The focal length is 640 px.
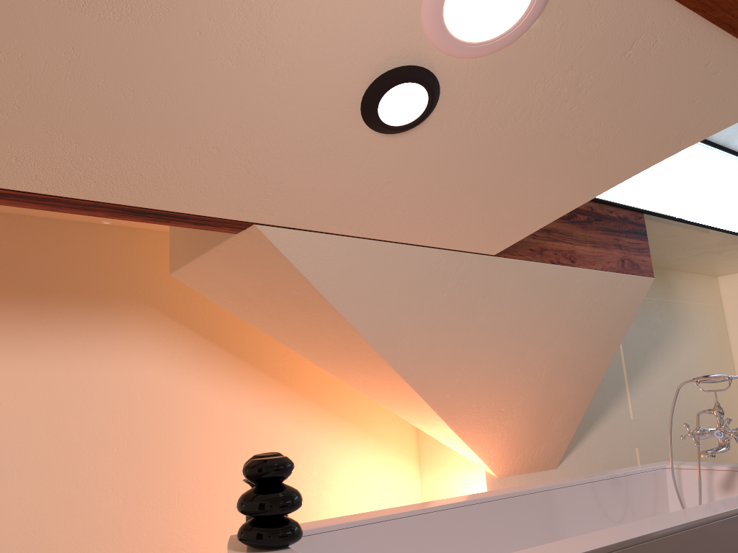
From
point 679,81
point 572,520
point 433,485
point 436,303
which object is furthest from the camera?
point 433,485

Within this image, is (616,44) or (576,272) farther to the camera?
(576,272)

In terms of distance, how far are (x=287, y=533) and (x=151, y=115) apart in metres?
1.07

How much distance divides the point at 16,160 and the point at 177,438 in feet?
5.97

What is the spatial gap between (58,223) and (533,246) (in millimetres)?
2169

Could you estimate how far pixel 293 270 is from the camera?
7.18ft

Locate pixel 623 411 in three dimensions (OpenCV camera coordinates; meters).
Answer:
(1.70, 0.73, 4.28)

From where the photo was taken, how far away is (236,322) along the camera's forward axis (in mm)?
3368

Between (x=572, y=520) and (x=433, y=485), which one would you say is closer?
(x=572, y=520)

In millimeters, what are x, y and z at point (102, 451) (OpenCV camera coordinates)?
(-1198, 675, 2874)

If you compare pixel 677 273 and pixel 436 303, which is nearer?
pixel 436 303

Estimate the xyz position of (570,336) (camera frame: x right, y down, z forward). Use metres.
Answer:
(1.01, 0.17, 3.20)

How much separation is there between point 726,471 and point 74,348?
111 inches

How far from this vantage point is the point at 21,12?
4.34 ft

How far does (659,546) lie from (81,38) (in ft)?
5.60

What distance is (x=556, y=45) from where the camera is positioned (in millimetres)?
1865

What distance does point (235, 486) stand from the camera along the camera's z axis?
10.5ft

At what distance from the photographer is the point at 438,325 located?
2666mm

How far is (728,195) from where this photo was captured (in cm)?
417

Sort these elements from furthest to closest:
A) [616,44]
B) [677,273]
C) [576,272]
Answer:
[677,273] > [576,272] > [616,44]

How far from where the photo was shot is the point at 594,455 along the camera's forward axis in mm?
4022

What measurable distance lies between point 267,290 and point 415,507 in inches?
38.0

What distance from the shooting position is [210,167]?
1787mm
